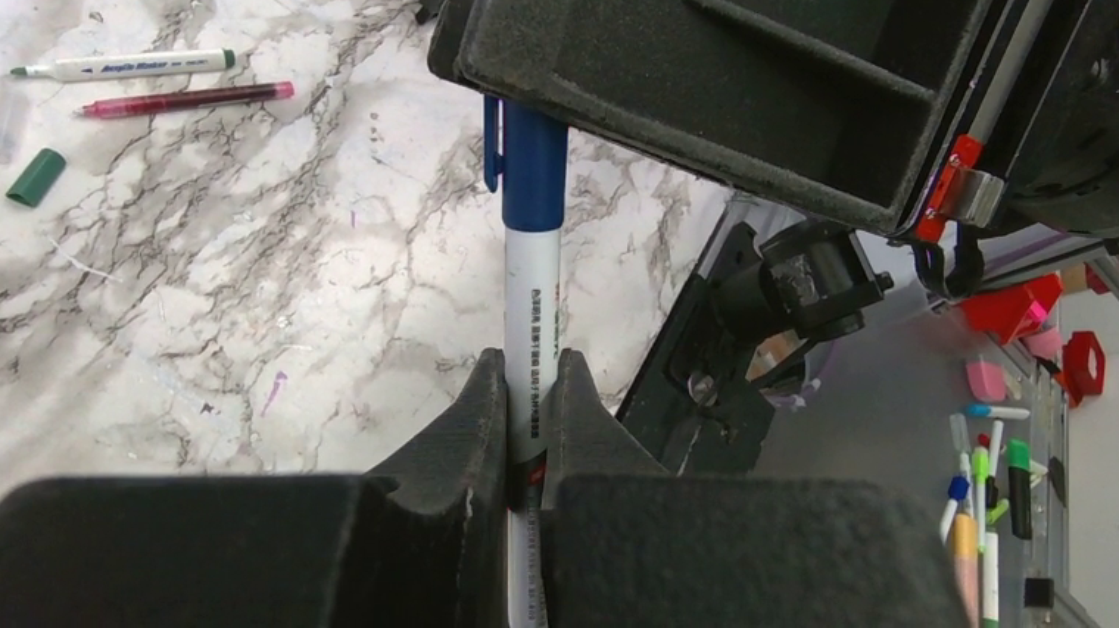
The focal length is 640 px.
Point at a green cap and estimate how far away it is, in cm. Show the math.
Location: (37, 177)
Opposite edges: (19, 203), (58, 153)
Size in the image = √((58 - 19)² + (203 - 153)²) = 63 px
True size ≈ 3.2 cm
Depth = focal length · true size / size in the image = 640 · 3.2 / 63 = 32.5 cm
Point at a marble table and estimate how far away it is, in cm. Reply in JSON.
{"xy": [233, 305], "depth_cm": 36.1}
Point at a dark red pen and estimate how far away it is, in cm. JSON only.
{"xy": [186, 99], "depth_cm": 37.6}
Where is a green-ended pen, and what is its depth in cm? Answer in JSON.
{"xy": [121, 65], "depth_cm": 36.3}
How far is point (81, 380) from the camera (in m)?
0.31
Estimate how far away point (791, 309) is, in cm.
47.4
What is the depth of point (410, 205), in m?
0.44
